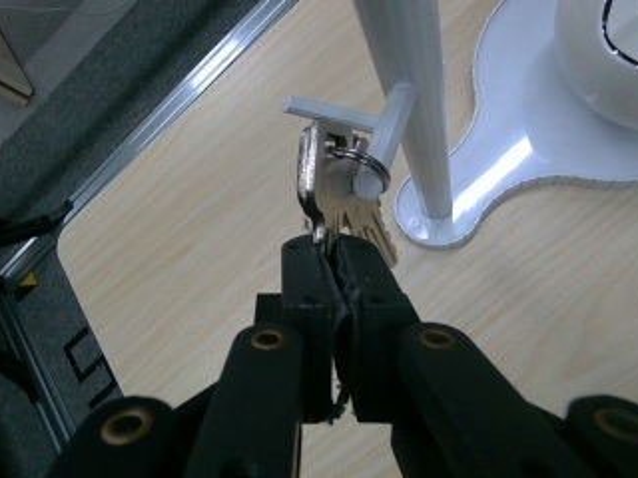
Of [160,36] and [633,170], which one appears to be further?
[160,36]

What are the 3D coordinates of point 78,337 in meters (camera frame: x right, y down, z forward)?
(-0.687, 0.282, 1.189)

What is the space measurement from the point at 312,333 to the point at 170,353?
316 millimetres

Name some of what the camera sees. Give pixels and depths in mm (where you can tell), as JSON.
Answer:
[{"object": "keys", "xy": [337, 188]}, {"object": "stand", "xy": [425, 120], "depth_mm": 163}]

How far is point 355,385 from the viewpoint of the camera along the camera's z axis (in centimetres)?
8.1

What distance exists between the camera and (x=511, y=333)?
29.0 cm

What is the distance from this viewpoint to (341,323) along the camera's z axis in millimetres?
84

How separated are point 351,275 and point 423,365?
0.030 metres

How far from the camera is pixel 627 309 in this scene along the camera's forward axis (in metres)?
0.275

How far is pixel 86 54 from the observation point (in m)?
1.431

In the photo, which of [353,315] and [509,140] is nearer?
[353,315]

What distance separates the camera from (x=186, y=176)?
1.286 feet

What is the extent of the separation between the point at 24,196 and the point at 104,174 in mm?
344

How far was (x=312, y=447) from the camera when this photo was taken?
31.0 cm

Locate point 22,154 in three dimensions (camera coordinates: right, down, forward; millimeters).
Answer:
(-1028, -295, 1430)

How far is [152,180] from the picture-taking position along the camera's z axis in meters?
0.403

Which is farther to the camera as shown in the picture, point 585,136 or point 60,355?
point 60,355

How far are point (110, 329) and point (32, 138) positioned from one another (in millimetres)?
1388
